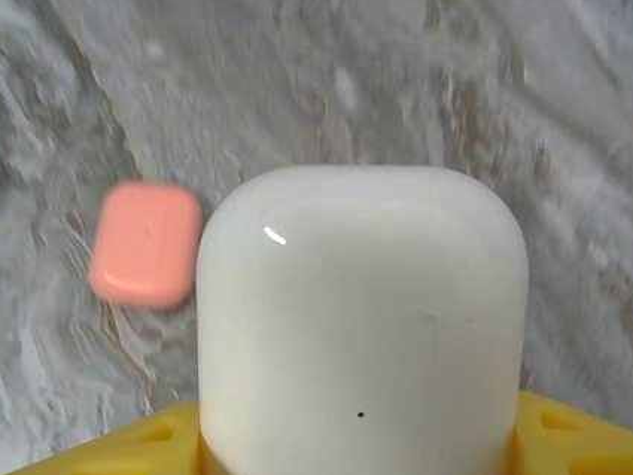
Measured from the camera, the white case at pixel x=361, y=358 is 2.9 inches away.
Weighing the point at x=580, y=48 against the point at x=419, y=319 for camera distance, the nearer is the point at x=419, y=319.
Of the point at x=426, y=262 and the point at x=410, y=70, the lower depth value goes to the point at x=426, y=262.
